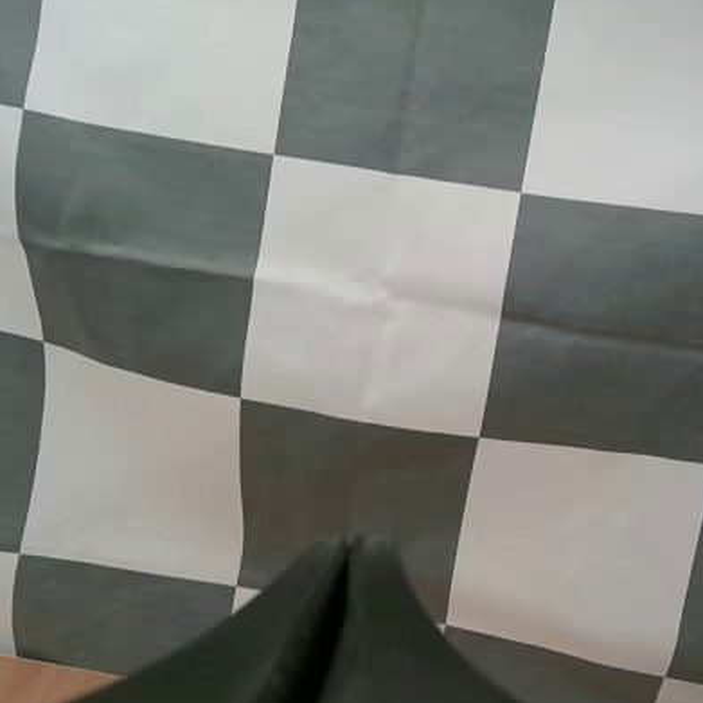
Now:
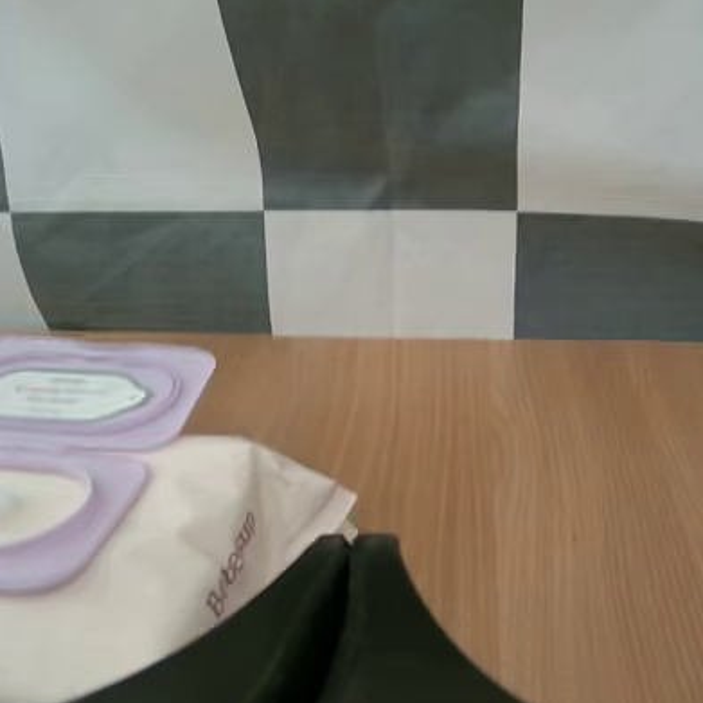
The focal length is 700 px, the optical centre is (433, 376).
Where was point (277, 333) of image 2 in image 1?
hidden
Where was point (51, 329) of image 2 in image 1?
[17, 656]
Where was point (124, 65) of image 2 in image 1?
[154, 466]
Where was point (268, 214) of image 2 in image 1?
[239, 591]
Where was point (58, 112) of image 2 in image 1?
[88, 486]
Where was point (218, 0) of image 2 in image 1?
[241, 444]
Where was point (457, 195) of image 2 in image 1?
hidden
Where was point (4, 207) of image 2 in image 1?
[15, 549]
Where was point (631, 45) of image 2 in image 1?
[546, 530]
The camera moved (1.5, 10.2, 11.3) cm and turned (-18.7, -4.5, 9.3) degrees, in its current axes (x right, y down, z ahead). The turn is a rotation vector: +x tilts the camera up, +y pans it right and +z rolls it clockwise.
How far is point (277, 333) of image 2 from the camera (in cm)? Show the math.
In image 1: hidden, so can't triangulate
Estimated depth: about 45.1 cm
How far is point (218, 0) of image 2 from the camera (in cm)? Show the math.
In image 1: (241, 444)
Lens distortion: small
Without the rotation = (241, 444) rotated by (18.7, 4.5, -9.3) degrees = (292, 240)
Parallax in y = 240 - 0 = 240 px
Pixels from centre = 240 - 376 = -136 px
Depth = (focal length * move down - pixels from centre * move ahead) / parallax = (700 * 10.2 - (-136) * 11.3) / 240 = (7140 - (-1536.8)) / 240 = 8676.8 / 240 = 36.2 cm
